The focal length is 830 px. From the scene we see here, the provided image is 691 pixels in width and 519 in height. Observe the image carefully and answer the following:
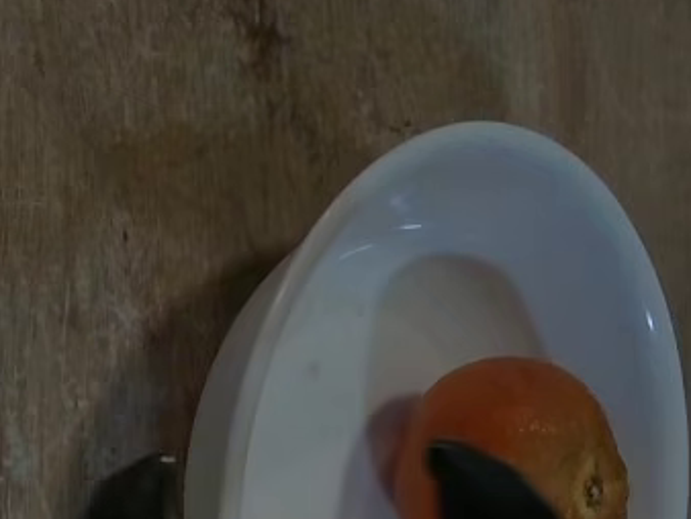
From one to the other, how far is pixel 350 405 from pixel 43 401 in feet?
0.257

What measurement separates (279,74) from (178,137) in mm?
35

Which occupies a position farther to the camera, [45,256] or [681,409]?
[681,409]

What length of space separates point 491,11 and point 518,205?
0.087 meters

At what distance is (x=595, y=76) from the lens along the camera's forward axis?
1.004 feet

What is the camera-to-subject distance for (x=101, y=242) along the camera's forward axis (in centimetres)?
16.4

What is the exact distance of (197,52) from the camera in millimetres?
185

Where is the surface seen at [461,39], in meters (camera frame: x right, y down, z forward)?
(0.033, -0.064, 0.253)

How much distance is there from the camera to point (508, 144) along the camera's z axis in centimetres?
18.7

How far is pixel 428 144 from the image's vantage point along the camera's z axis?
17.8 centimetres

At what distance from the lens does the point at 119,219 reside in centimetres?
16.8

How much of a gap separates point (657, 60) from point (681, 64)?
0.022m

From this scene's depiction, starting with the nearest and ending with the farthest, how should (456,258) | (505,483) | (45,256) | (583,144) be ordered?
(505,483) → (45,256) → (456,258) → (583,144)

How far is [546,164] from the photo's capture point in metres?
0.194

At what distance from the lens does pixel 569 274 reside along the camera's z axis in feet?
0.713

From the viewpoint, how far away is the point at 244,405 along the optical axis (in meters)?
0.135

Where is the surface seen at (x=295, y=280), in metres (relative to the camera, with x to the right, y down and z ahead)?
(-0.009, 0.004, 0.144)

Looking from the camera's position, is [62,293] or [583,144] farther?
[583,144]

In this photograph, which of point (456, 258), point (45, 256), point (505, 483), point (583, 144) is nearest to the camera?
point (505, 483)

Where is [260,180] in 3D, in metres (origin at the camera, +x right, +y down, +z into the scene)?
(-0.020, -0.019, 0.196)

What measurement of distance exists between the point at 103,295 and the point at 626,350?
137 millimetres

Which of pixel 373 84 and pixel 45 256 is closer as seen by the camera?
pixel 45 256

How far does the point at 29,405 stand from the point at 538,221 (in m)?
0.127
